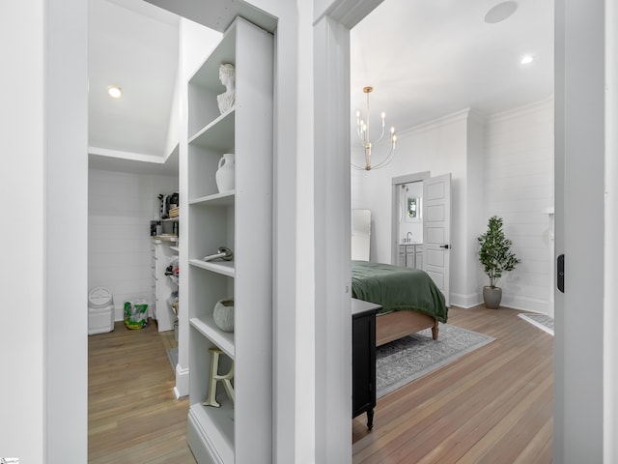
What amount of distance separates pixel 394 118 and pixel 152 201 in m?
3.96

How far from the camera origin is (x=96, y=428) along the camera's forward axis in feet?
5.78

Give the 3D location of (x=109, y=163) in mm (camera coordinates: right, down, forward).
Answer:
(-2351, -802, 3393)

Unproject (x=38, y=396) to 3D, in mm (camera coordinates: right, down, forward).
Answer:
(-669, 406, 710)

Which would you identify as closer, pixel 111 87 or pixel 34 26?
pixel 34 26

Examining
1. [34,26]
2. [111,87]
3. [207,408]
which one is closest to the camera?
[34,26]

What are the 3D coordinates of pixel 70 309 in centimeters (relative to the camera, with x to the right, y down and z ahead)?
(-62, 20, 75)

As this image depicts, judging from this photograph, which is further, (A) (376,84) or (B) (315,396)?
(A) (376,84)

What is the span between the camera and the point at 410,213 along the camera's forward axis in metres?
7.05

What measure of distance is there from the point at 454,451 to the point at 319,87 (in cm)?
200

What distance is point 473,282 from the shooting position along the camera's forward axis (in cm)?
459

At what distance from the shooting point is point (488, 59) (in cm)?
309

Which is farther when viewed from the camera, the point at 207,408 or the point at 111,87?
the point at 111,87

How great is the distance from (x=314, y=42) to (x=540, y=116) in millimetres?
4359

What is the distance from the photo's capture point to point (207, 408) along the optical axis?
164 centimetres

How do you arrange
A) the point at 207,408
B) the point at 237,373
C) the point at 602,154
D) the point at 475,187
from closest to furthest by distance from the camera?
the point at 602,154, the point at 237,373, the point at 207,408, the point at 475,187

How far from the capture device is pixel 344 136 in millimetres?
1193

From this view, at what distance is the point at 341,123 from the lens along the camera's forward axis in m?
1.18

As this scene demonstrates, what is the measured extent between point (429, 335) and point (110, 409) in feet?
9.88

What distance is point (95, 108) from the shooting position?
8.94ft

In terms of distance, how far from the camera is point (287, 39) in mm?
1119

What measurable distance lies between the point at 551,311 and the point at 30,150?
520cm

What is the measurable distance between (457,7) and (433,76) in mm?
1135
